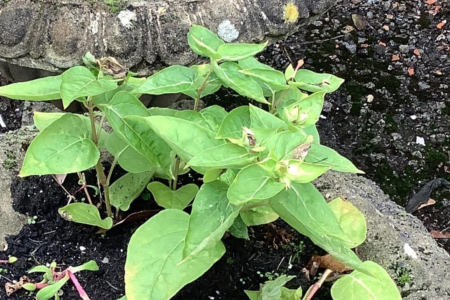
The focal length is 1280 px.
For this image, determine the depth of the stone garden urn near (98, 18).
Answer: around 1.295 metres
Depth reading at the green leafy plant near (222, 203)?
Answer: around 1.081 metres
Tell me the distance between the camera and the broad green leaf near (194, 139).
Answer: around 1.066 metres
